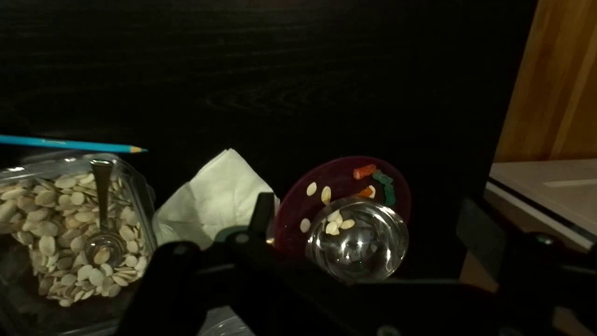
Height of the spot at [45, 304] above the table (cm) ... 3
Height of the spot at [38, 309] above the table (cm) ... 3
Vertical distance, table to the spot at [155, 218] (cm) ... 2
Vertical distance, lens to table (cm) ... 34
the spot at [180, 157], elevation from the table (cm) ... 0
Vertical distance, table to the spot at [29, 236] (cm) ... 2
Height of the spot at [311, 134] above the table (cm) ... 0
